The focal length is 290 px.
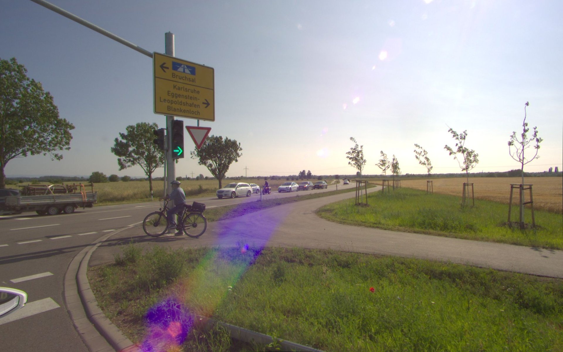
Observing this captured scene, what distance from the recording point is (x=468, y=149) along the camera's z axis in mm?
20466

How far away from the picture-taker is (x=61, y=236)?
8491mm

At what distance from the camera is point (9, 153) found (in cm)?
2564

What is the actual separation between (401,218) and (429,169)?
1067 inches

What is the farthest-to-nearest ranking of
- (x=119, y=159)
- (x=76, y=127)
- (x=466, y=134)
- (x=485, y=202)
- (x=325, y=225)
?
(x=119, y=159) > (x=76, y=127) > (x=485, y=202) > (x=466, y=134) > (x=325, y=225)

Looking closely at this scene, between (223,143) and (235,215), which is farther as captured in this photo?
(223,143)

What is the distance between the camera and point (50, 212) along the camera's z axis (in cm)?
1682

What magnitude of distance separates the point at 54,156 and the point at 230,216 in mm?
24822

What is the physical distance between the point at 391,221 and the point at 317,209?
6.46 meters

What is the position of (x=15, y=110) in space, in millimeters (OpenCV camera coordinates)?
(-22261, -5684, 24062)

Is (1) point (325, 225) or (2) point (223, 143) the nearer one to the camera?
(1) point (325, 225)

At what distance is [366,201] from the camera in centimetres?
2463

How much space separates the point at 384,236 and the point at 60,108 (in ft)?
105

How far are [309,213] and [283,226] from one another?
5246mm

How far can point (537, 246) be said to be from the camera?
8343 millimetres

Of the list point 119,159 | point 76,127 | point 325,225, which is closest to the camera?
point 325,225

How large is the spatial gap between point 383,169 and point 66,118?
33.7m

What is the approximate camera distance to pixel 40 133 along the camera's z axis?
30.3 meters

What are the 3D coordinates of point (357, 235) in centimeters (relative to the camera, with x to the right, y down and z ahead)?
(249, 173, 953)

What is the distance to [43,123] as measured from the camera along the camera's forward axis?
25.3 meters

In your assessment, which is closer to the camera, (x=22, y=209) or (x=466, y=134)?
(x=22, y=209)

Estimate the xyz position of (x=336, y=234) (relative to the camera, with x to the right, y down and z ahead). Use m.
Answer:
(1.84, 1.72, 9.68)

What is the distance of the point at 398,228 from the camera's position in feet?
36.0
